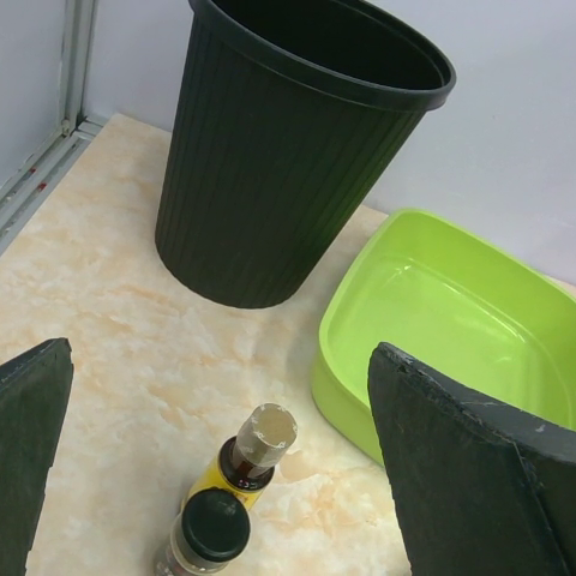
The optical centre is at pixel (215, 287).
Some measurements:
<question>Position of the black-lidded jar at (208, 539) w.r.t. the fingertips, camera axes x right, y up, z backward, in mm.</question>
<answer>-4, -119, -135</answer>
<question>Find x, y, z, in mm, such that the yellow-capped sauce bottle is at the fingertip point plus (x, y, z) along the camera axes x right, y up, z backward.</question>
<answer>15, -89, -158</answer>
